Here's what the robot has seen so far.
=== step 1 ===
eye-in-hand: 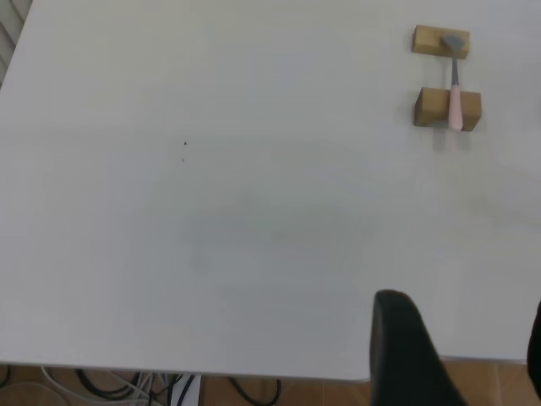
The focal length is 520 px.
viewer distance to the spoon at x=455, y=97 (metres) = 0.523
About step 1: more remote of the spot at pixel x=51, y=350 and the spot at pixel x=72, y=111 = spot at pixel x=72, y=111
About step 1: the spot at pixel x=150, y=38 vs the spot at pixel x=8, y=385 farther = spot at pixel x=8, y=385
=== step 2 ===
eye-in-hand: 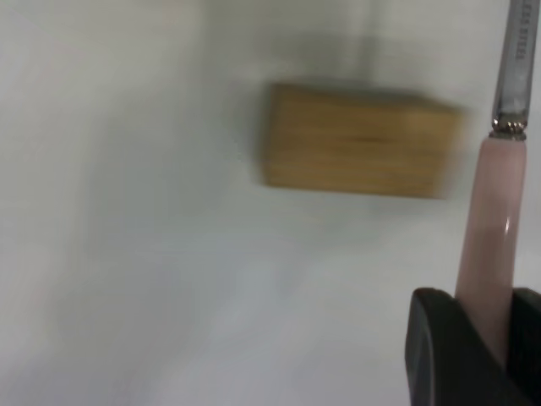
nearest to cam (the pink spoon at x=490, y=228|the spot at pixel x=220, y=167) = pink spoon at x=490, y=228
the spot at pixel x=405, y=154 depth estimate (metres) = 0.165
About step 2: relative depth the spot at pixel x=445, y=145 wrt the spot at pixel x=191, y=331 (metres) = -0.053
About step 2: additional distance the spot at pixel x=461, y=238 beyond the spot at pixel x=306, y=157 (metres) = 0.061
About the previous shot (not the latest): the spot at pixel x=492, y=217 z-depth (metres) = 0.513
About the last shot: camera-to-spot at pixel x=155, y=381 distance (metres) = 0.228
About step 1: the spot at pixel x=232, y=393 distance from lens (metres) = 1.221
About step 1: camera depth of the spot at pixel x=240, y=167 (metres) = 0.537
